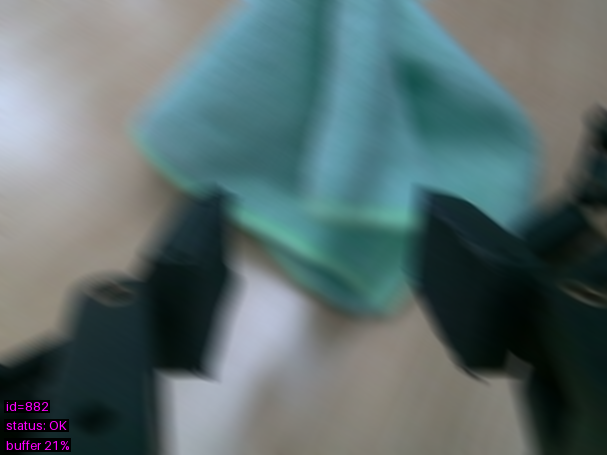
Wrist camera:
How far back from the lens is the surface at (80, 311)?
Around 69 mm
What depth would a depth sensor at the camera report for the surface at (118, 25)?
Around 262 mm
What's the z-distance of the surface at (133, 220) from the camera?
Around 182 mm
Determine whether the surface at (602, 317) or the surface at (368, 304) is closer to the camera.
The surface at (602, 317)
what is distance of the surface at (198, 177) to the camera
Around 172 mm
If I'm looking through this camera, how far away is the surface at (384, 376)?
Around 150 mm
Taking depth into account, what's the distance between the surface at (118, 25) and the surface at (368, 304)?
Around 239 mm
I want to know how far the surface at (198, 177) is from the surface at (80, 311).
Around 110 mm
